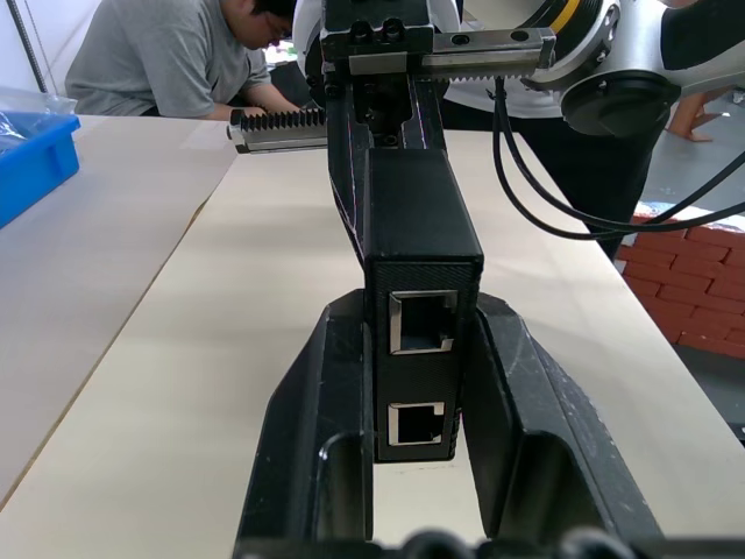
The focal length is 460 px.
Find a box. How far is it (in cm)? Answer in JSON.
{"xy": [423, 234], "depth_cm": 7.7}
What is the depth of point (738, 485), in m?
0.239
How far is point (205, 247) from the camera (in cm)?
41.2
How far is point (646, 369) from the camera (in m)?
0.307
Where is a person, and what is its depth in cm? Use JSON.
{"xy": [175, 59], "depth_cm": 95.7}
